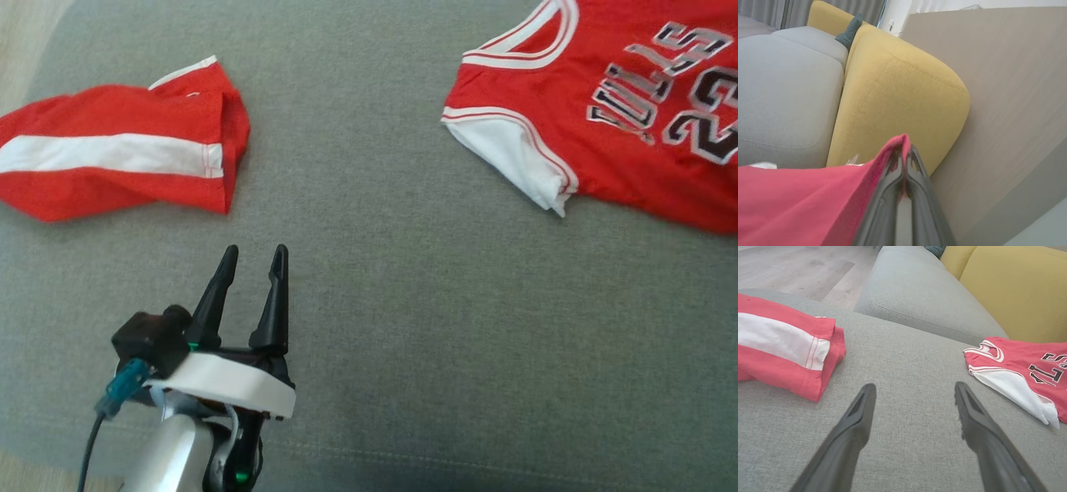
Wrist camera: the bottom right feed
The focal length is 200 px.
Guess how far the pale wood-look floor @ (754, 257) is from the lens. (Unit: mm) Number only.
1445
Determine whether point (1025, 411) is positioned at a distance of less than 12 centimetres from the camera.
no
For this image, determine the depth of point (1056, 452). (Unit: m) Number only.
0.242
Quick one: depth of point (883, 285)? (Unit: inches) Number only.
26.9
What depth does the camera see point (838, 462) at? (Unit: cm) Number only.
6.5
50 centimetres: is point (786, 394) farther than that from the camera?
no
